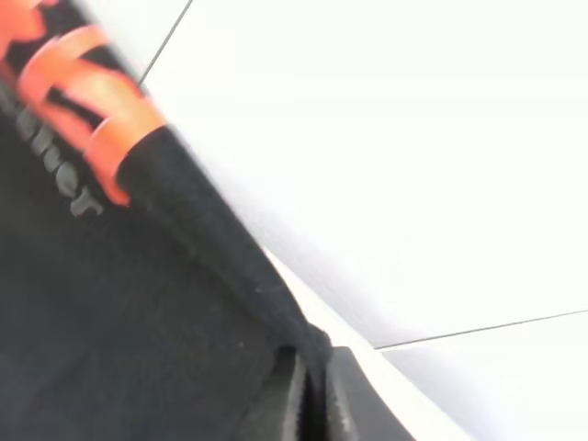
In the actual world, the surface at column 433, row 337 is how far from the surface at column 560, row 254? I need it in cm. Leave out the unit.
13.7
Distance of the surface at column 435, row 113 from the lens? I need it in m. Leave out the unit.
0.448
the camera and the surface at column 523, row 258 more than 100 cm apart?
no
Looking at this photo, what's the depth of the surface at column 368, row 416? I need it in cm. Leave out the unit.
8.8
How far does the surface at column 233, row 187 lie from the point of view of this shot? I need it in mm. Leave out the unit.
502
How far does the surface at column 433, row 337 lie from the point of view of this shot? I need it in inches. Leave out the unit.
20.9
